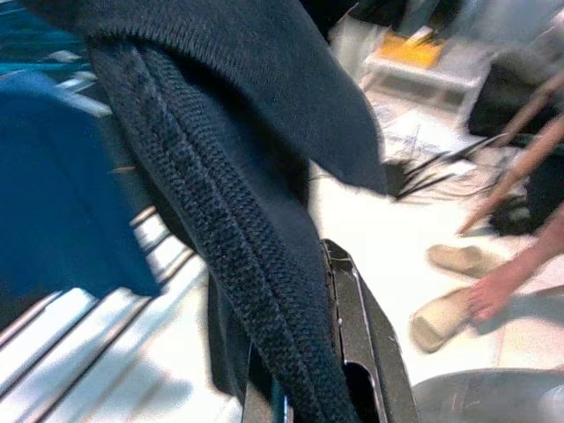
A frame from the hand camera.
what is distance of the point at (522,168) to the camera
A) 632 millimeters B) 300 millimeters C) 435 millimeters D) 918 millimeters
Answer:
D
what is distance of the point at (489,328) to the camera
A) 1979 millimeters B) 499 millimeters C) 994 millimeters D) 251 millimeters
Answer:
C
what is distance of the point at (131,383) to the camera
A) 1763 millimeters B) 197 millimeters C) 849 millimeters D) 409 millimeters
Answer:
C
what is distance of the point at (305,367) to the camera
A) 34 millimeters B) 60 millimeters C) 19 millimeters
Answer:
B
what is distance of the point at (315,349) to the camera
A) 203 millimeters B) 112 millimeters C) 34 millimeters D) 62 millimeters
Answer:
D
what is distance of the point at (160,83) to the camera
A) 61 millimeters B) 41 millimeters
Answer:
A
